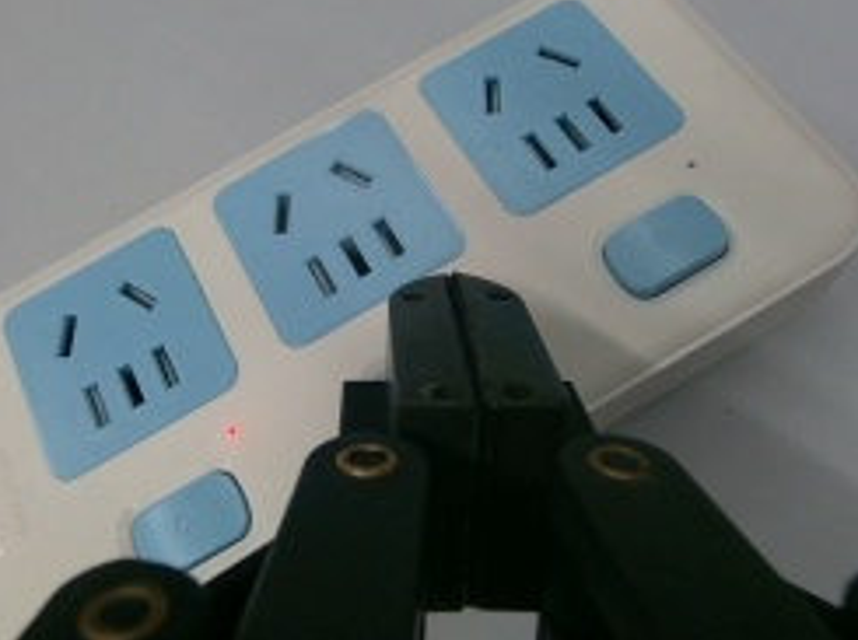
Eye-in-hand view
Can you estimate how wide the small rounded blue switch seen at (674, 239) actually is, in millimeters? Approx. 12 mm
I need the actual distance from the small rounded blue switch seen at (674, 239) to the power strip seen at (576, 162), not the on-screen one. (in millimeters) Approx. 20 mm
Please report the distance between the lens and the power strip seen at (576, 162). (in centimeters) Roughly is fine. Approx. 12 cm
